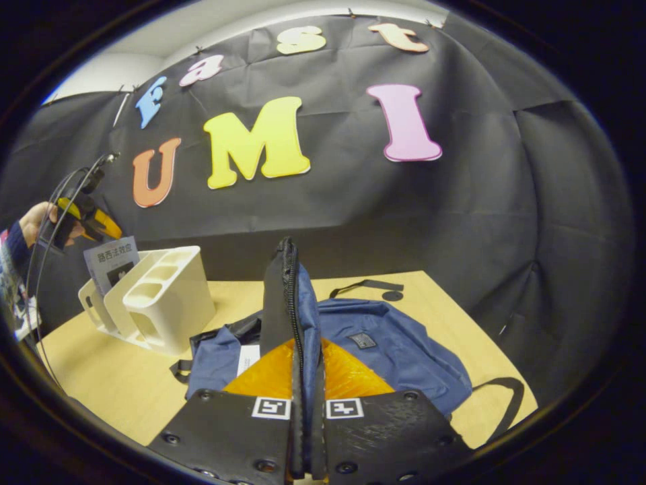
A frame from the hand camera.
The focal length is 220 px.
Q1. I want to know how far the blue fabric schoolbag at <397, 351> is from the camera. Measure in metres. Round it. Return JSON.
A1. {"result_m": 0.29}

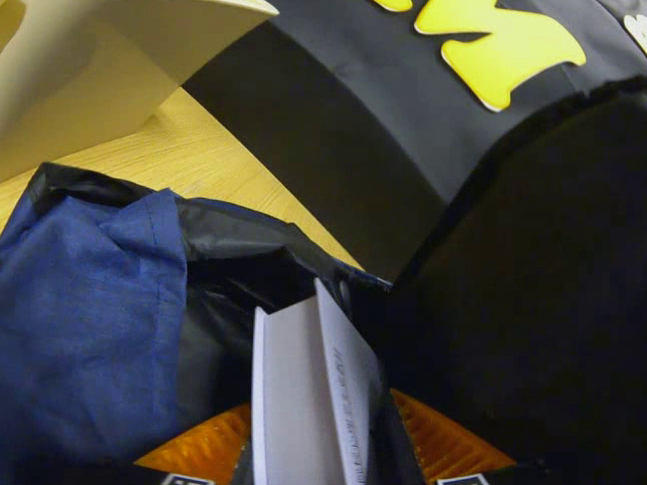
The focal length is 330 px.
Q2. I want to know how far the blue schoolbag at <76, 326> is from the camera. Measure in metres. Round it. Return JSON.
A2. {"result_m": 0.10}

